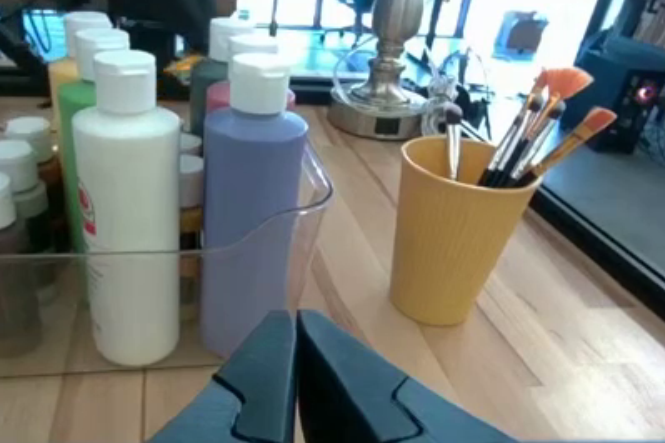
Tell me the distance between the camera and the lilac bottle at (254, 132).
About 243 mm

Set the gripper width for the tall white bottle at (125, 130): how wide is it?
About 45 mm

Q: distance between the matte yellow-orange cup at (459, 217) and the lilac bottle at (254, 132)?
About 134 mm

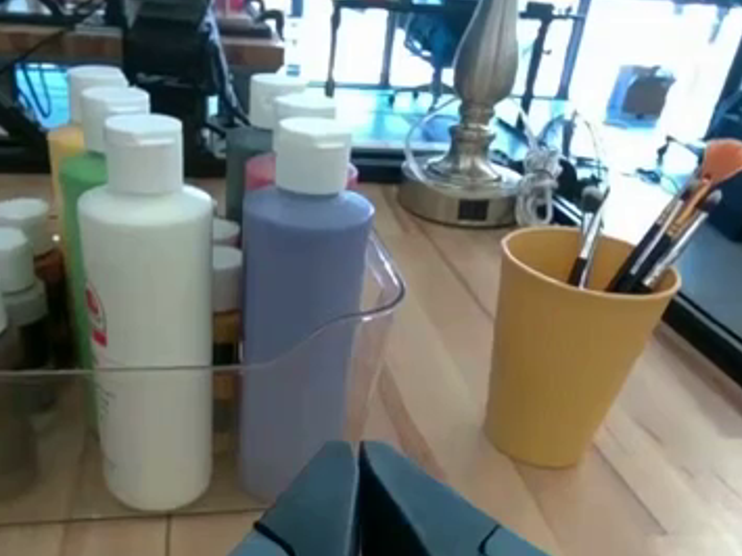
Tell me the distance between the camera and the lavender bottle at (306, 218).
About 242 mm

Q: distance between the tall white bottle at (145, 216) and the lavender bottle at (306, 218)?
About 56 mm

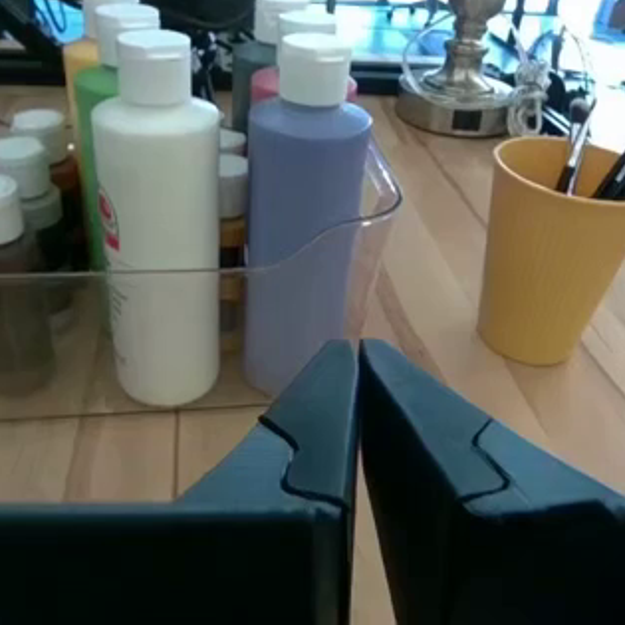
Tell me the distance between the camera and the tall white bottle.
About 229 mm

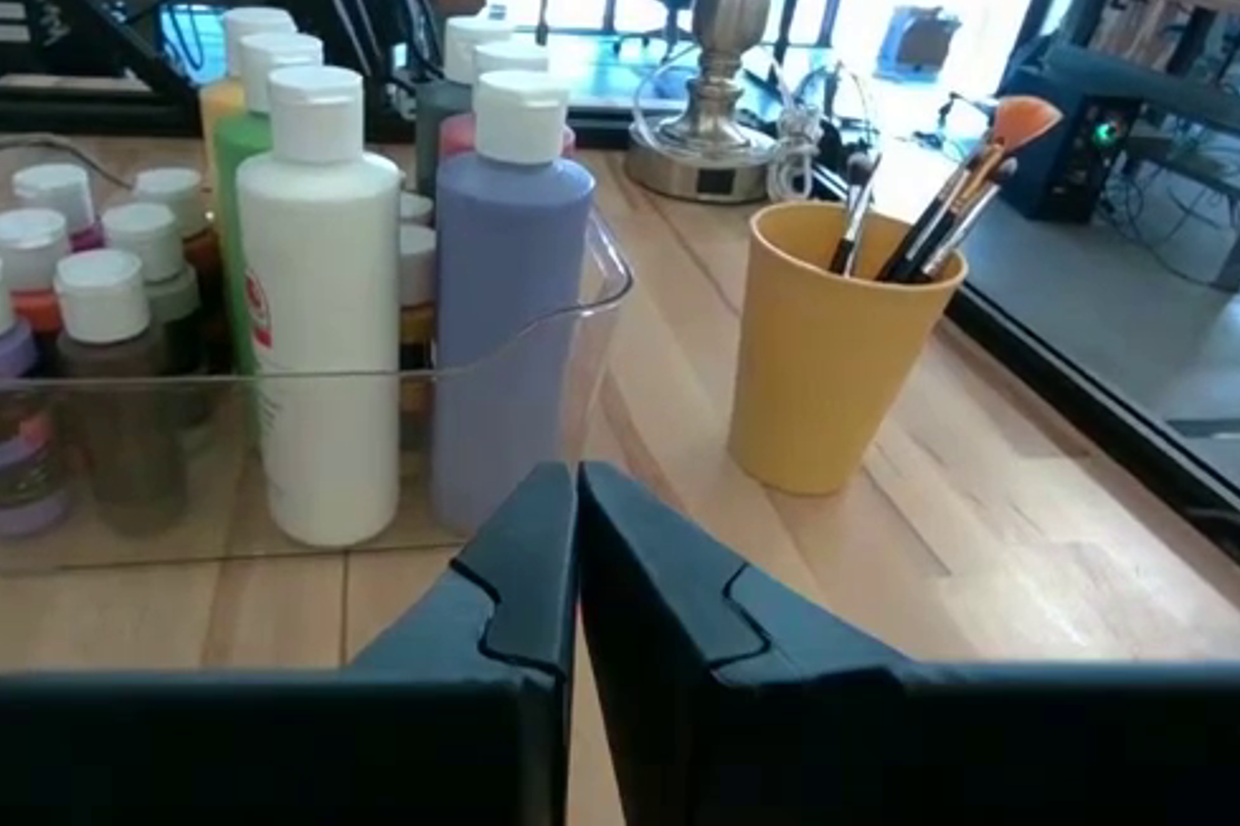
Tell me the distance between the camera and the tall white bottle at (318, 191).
About 229 mm

